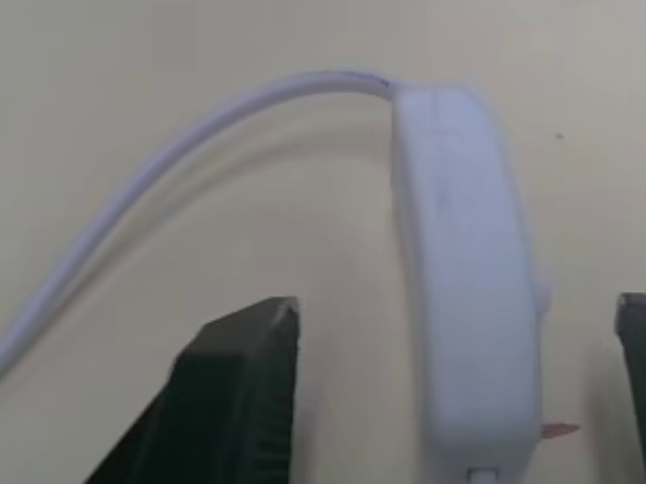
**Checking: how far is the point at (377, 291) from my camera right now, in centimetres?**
13.5 centimetres

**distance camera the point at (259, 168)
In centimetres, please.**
15.9 centimetres

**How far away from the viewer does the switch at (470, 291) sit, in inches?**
3.9 inches

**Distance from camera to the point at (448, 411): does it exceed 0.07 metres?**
yes

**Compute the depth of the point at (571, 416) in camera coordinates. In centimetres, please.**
11.5 centimetres

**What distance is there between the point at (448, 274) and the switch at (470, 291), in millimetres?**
3 millimetres

